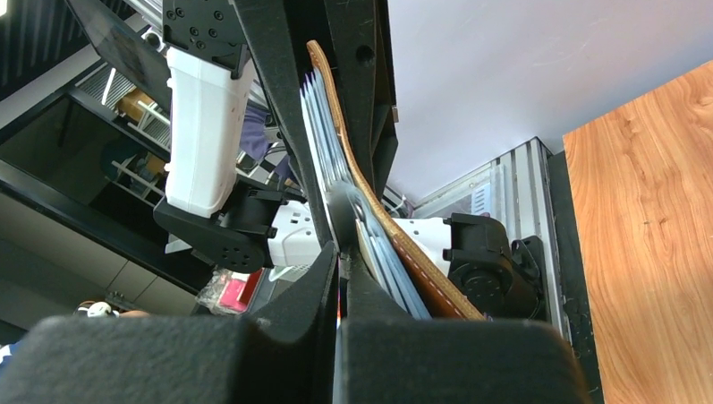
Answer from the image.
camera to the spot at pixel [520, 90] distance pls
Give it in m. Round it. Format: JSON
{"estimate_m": 0.59}

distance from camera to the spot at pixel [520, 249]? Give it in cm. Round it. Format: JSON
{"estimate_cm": 51}

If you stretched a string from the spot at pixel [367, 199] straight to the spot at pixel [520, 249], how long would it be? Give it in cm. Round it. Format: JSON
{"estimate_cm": 43}

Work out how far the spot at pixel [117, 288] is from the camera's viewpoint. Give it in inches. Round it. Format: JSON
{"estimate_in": 150}

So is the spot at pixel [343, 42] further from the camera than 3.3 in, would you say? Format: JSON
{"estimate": true}

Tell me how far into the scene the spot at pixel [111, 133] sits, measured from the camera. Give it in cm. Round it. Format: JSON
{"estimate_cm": 427}

